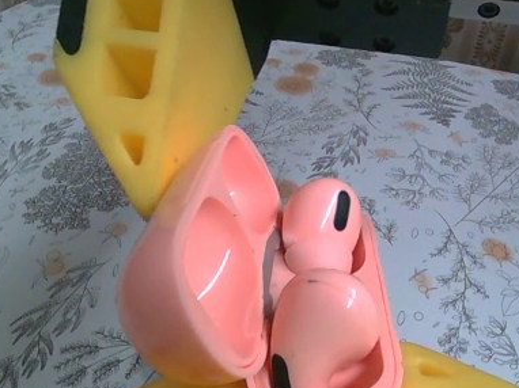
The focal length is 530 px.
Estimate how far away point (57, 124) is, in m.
0.465
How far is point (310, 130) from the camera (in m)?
0.484
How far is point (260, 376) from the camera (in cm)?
6.9
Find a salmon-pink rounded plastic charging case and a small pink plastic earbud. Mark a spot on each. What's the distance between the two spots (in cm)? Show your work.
Salmon-pink rounded plastic charging case: pixel (190, 297), depth ≈ 5.8 cm
Small pink plastic earbud: pixel (326, 320), depth ≈ 6.8 cm
Difference across the image ≈ 1.6 cm
Depth difference = 6.8 - 5.8 = 1.0 cm
Distance = √(difference across the image² + depth difference²) = √(1.6² + 1.0²) = 1.9 cm
